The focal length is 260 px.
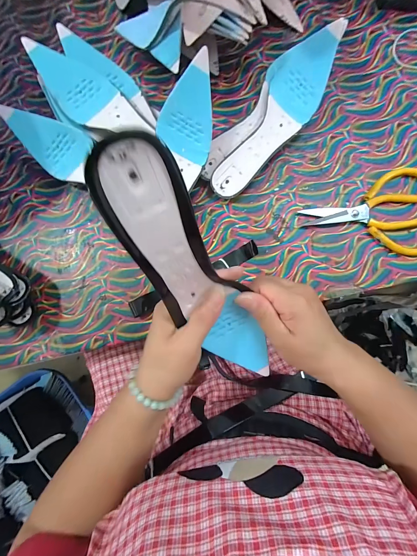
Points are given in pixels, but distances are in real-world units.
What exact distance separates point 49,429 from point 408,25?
1.312m

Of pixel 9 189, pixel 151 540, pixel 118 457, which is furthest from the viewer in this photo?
pixel 9 189

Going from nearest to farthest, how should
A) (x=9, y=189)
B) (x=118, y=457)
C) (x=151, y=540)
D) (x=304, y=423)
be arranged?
(x=151, y=540) < (x=118, y=457) < (x=304, y=423) < (x=9, y=189)

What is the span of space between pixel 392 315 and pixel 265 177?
922 mm

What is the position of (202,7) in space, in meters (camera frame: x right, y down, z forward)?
(-0.008, -0.365, 0.351)

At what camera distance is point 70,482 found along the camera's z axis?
0.268 meters

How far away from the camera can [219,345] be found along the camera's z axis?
0.882ft

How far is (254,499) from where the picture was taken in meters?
0.203

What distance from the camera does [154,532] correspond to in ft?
0.634

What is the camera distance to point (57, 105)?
1.197ft

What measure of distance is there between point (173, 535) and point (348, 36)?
0.672 metres

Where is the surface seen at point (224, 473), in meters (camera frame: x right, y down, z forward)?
(0.014, 0.171, 0.227)

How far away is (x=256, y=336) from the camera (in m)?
0.275

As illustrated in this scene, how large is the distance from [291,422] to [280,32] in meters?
0.608

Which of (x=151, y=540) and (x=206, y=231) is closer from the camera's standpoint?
(x=151, y=540)

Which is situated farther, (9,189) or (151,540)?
(9,189)

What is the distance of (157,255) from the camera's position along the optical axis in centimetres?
17.9

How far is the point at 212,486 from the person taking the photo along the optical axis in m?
0.216

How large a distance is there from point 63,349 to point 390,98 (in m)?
0.621

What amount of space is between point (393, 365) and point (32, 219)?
120.0 cm

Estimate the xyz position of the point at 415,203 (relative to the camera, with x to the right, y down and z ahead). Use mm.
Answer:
(301, -109, 378)

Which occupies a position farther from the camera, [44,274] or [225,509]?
[44,274]

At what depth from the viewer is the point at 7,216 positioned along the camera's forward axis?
0.412m
